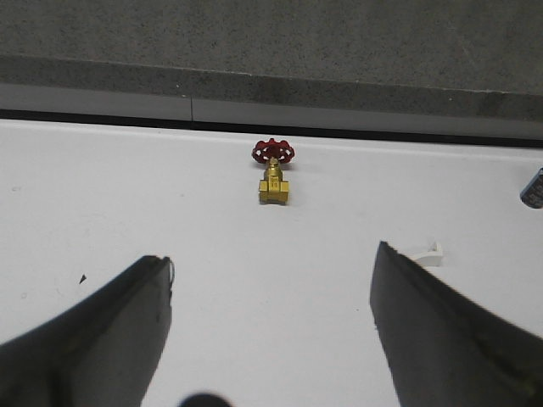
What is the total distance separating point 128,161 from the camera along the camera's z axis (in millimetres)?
515

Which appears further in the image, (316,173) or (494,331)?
(316,173)

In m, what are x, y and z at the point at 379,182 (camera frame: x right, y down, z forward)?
(0.137, -0.003, 0.530)

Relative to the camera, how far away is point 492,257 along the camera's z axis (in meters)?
0.47

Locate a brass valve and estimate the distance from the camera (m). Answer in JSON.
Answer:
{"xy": [273, 170], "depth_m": 0.491}

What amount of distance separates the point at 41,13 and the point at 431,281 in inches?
23.92

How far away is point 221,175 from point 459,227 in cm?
28.9

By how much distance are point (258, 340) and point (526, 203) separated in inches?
14.95

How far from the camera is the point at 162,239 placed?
0.44 meters

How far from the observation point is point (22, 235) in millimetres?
432

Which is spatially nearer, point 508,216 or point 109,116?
point 508,216

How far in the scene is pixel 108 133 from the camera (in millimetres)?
544

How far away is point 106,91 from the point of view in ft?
1.70

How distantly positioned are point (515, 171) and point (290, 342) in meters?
0.40

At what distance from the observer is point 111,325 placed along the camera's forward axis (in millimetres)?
81

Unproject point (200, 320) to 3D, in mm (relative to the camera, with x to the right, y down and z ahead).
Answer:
(-66, 126, 387)

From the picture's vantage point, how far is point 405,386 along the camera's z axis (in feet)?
0.32

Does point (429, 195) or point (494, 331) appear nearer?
point (494, 331)
